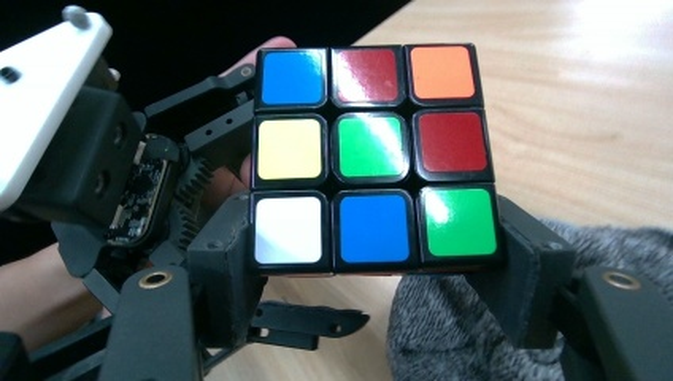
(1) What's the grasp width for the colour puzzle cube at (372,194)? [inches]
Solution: About 2.2 in across.
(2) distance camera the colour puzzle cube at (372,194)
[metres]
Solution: Somewhere near 0.080 m.
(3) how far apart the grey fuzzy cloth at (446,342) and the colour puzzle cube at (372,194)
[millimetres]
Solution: About 127 mm apart.
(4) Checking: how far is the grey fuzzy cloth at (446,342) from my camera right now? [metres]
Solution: I'd estimate 0.171 m.
